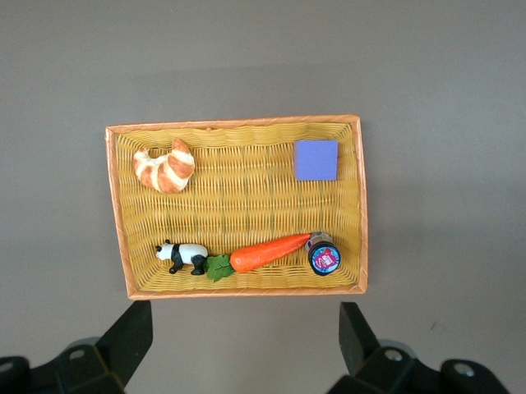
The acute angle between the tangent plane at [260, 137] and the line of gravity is 27 deg.
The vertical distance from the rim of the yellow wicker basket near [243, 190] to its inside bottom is 6.3 cm.
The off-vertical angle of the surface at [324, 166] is 89 deg.
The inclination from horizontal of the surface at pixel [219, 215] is 0 deg.
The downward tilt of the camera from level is 83 deg.
